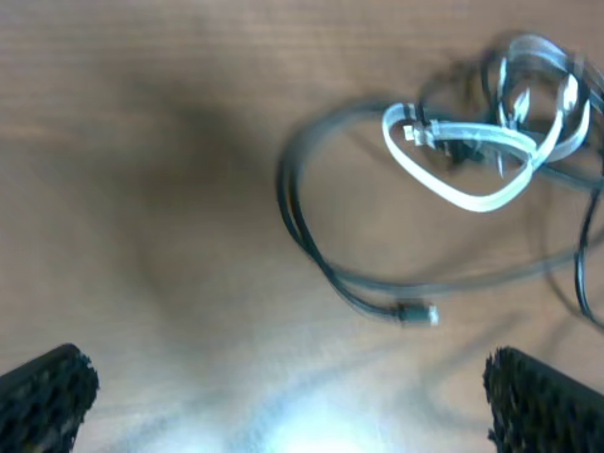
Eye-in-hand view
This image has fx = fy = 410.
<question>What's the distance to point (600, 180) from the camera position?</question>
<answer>32.6 centimeters.</answer>
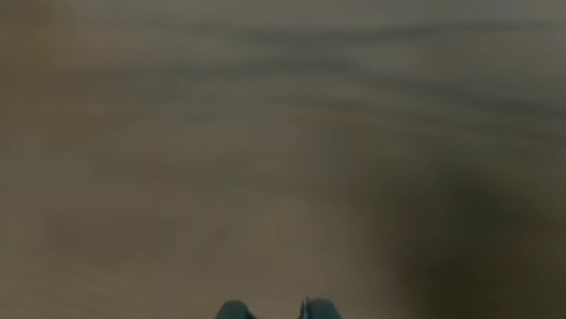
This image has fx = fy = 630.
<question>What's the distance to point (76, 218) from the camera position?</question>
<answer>40.4 centimeters.</answer>
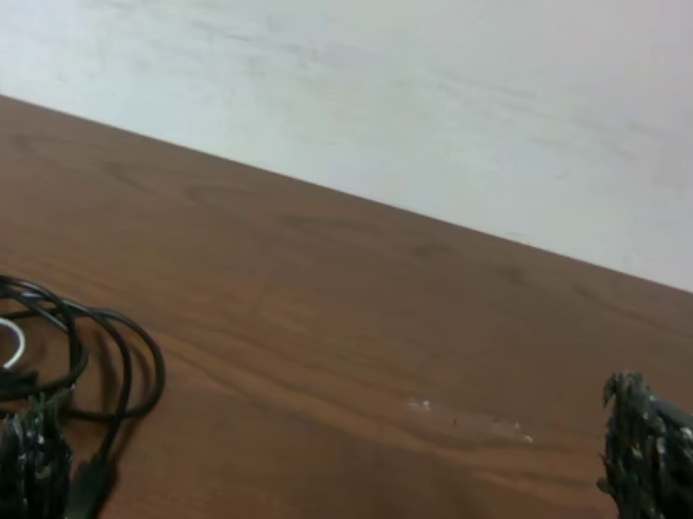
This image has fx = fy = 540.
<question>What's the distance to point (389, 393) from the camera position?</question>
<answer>36.6 centimeters.</answer>
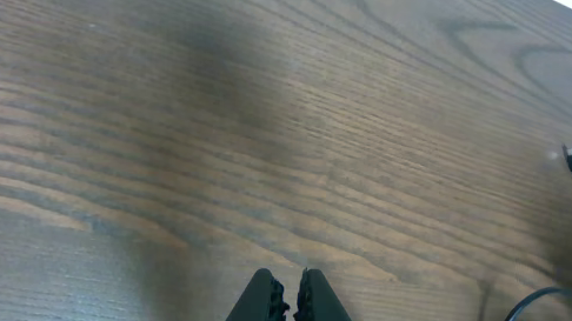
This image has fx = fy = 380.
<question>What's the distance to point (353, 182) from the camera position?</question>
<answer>30.0 centimeters.</answer>
